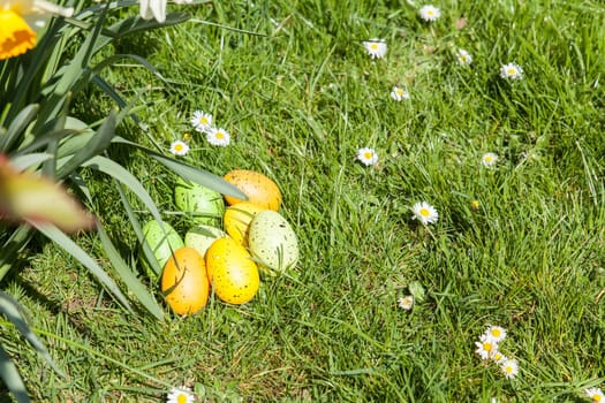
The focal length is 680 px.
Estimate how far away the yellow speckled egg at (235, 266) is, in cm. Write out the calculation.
Opposite edges: (228, 236), (228, 303)
True size ≈ 19.1 cm
Apparent size = 303 − 236 = 67 px
Depth = focal length × true size ÷ apparent size = 680 × 19.1 ÷ 67 = 193.9 cm
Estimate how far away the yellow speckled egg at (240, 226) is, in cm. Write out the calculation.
Opposite edges: (249, 202), (232, 238)
True size ≈ 12.2 cm
Apparent size = √((249 − 232)² + (238 − 202)²) = 40 px
Depth = focal length × true size ÷ apparent size = 680 × 12.2 ÷ 40 = 207.4 cm
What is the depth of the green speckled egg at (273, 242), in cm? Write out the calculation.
Opposite edges: (272, 210), (272, 275)
True size ≈ 18.9 cm
Apparent size = 275 − 210 = 65 px
Depth = focal length × true size ÷ apparent size = 680 × 18.9 ÷ 65 = 197.7 cm
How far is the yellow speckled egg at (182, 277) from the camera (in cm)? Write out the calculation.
Opposite edges: (184, 247), (184, 315)
True size ≈ 19.0 cm
Apparent size = 315 − 247 = 68 px
Depth = focal length × true size ÷ apparent size = 680 × 19.0 ÷ 68 = 190.0 cm
